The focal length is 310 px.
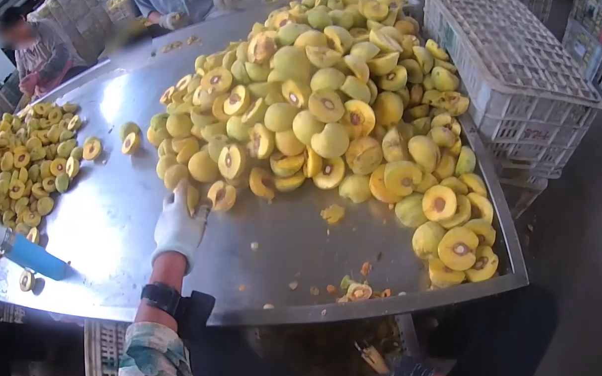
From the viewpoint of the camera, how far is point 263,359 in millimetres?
559

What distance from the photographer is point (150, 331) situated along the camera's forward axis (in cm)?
31.0

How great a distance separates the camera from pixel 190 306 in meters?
0.366

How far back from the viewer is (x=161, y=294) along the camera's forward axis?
0.352m

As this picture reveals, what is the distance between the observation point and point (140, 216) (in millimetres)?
619

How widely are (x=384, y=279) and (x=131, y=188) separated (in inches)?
23.78

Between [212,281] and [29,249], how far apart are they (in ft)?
1.617

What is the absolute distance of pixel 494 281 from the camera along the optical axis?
1.302ft

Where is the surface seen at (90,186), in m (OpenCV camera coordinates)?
(-0.579, -0.014, 0.702)

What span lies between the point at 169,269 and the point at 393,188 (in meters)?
0.367

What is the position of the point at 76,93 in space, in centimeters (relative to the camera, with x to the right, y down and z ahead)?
(-101.9, -46.3, 108.0)

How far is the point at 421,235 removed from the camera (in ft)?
1.555

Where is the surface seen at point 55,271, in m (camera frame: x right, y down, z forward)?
(-0.588, 0.192, 0.537)

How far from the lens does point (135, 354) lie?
0.284m

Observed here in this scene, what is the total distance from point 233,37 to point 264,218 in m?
0.711

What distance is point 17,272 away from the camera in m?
0.586

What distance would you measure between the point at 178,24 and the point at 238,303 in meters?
1.119
